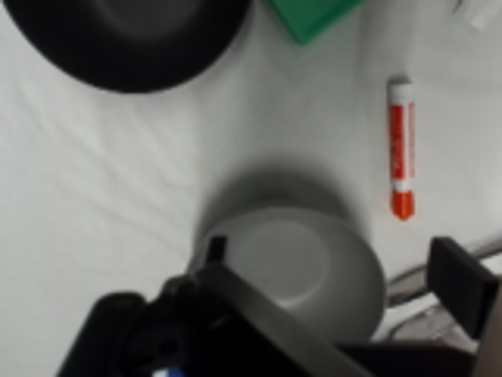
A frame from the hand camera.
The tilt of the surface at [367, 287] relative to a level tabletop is 63 degrees.
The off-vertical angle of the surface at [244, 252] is 87 degrees.
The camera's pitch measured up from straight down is 20 degrees.
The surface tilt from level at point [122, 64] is 66 degrees.
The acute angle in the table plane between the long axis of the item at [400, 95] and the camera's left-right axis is 82 degrees.
